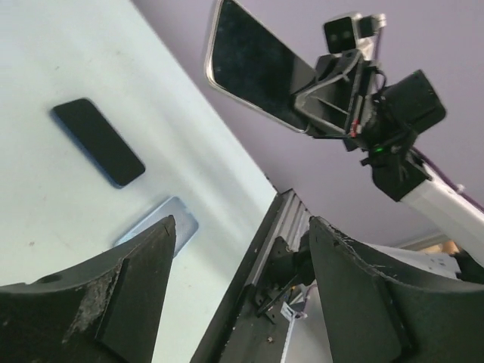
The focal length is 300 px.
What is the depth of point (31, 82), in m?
0.411
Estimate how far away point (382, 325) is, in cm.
7.1
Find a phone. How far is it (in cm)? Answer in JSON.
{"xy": [98, 139], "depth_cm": 44.4}
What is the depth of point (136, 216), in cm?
44.1
